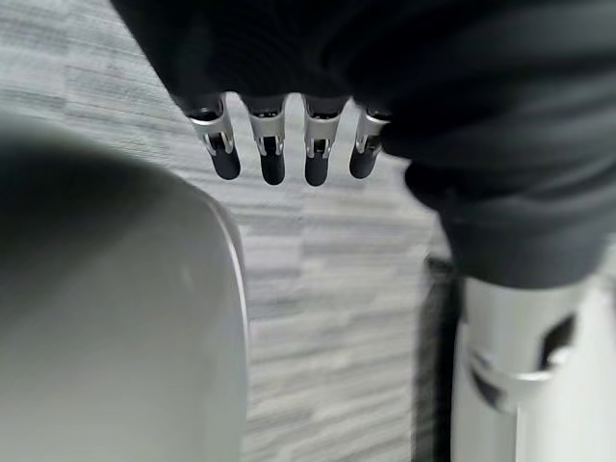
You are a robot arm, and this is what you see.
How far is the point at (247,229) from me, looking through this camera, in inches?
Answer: 25.4 inches
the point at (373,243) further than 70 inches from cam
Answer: no
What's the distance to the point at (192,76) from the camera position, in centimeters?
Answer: 7.5 centimeters
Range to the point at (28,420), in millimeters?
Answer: 183 millimeters
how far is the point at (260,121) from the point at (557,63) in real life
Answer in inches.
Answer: 5.2 inches
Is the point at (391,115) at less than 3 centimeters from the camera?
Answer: no
